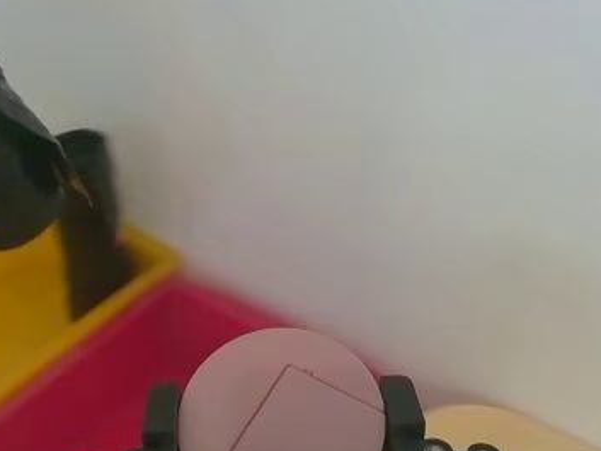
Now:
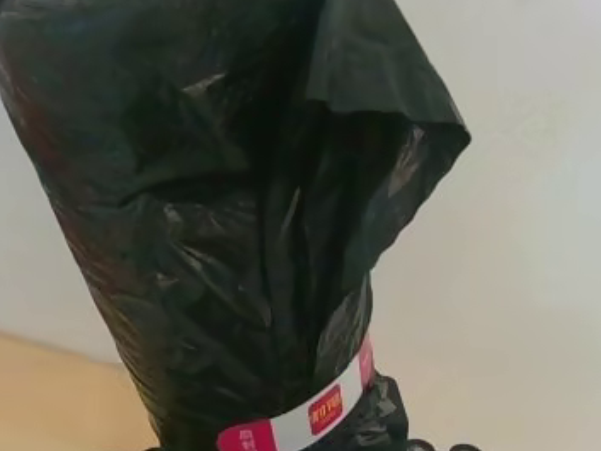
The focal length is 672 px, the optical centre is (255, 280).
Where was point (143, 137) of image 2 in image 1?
moved
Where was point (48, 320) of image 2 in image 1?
[565, 421]
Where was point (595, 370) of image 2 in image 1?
out of view
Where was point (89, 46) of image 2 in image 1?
out of view
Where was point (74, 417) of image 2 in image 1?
out of view
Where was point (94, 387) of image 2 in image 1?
out of view
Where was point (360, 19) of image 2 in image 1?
moved
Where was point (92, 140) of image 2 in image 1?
moved
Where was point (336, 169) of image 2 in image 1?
moved
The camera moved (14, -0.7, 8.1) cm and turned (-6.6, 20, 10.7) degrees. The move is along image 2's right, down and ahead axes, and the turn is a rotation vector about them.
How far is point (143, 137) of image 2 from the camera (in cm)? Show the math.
Match in image 1: it moved, so can't triangulate
Depth: about 8.8 cm
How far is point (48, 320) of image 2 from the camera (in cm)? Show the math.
Match in image 1: (565, 421)
Lens distortion: small
With the camera's turn undone = (565, 421) rotated by (6.6, -20, -10.7) degrees = (321, 299)
Parallax in x = 321 - 48 = 273 px
Pixels from centre = 321 - 255 = 66 px
Depth = (focal length * move right - pixels from centre * move ahead) / parallax = (672 * 14 - 66 * 8.1) / 273 = (9408 - 534.6) / 273 = 8873.4 / 273 = 32.5 cm
